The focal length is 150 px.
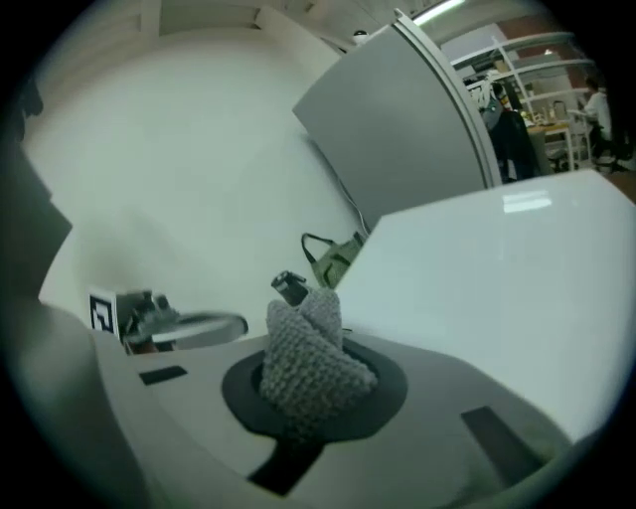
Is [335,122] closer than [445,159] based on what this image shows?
No

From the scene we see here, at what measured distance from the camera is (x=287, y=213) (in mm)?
576

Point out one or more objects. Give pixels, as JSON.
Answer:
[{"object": "cloth", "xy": [310, 363]}]

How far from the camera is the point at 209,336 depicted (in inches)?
4.54

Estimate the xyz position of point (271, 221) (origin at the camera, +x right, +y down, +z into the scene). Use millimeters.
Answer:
(-179, -117, 539)

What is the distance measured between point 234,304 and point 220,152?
570mm

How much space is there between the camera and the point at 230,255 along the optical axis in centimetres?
45.3

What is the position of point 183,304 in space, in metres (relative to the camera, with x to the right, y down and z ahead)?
(-0.425, 0.163, 0.357)

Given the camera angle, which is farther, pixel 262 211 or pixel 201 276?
pixel 262 211

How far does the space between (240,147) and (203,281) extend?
1.739 feet

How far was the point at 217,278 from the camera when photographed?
0.424 m

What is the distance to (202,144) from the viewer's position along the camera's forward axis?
419 mm

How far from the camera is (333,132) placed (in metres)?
0.495

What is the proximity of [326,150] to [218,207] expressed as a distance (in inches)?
18.98

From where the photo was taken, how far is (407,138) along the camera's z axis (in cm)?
38.5

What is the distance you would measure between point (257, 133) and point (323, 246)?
58.5 cm

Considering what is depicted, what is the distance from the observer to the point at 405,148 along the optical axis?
1.345 feet
